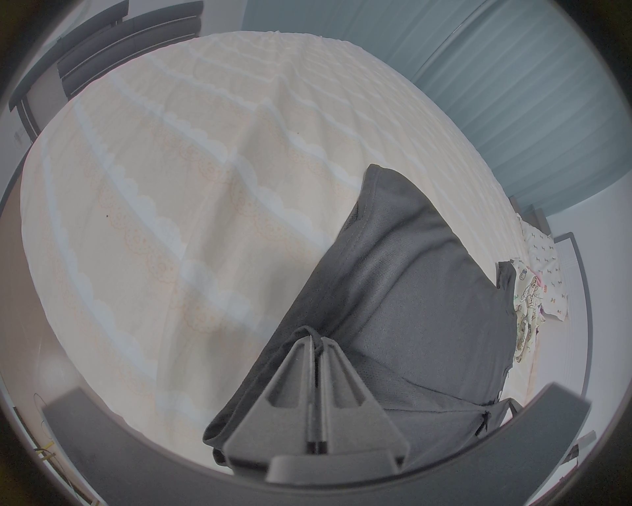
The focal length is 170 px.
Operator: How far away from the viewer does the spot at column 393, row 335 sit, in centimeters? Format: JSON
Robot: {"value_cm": 13.2}
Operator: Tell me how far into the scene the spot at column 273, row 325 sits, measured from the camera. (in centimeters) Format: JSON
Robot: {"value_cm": 10.8}
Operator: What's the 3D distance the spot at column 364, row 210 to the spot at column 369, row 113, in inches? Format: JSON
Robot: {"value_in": 8.9}
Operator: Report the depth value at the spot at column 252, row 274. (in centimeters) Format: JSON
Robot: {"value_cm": 11.2}
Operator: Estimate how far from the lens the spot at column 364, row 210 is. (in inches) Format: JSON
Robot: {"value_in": 5.8}
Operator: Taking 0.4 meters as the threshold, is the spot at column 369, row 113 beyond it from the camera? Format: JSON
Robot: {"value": false}
